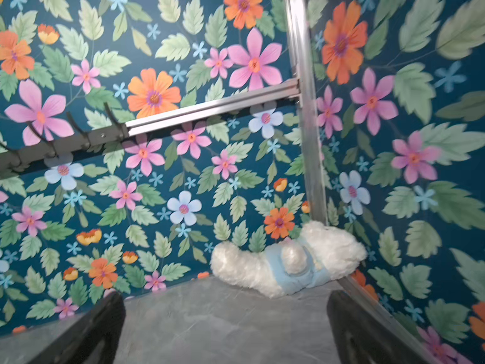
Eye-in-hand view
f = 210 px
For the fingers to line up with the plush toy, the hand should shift 0.13 meters to the right.
